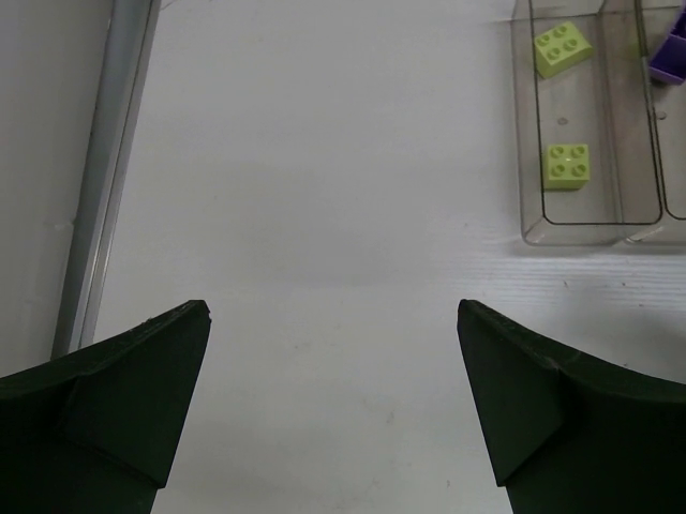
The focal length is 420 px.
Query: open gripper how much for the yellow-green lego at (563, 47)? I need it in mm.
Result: 44 mm
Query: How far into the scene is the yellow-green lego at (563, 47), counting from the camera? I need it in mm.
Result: 360 mm
